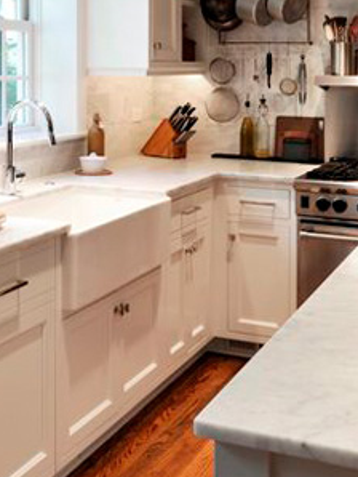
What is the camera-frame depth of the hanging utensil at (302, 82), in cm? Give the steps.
Edges: (301, 54), (301, 105)
Physical size parallel to the image plane ≈ 28.2 cm
Size in pixels = 105 − 54 = 51 px
Focal length ≈ 910 px
Depth = focal length × physical size / size in pixels = 910 × 28.2 / 51 = 503.2 cm
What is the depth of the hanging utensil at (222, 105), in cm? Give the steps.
Edges: (222, 86), (222, 124)
Physical size parallel to the image plane ≈ 21.8 cm
Size in pixels = 124 − 86 = 38 px
Depth = focal length × physical size / size in pixels = 910 × 21.8 / 38 = 522.1 cm
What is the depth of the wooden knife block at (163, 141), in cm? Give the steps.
Edges: (140, 150), (187, 149)
Physical size parallel to the image plane ≈ 26.6 cm
Size in pixels = √((187 − 140)² + (150 − 149)²) = 47 px
Depth = focal length × physical size / size in pixels = 910 × 26.6 / 47 = 515.0 cm
